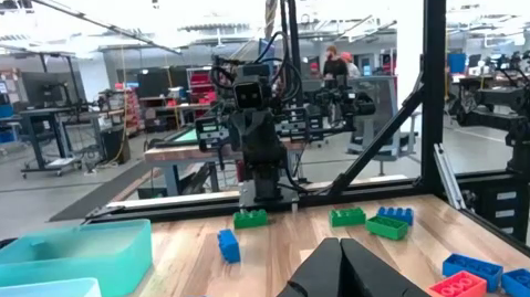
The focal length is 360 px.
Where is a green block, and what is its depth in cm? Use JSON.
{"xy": [387, 227], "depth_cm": 57.7}
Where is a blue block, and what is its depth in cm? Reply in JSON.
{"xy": [529, 289], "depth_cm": 38.4}
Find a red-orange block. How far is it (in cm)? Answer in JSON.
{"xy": [458, 290], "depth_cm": 39.3}
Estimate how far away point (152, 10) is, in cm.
415.2
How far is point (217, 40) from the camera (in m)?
4.262
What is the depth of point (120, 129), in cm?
499.1
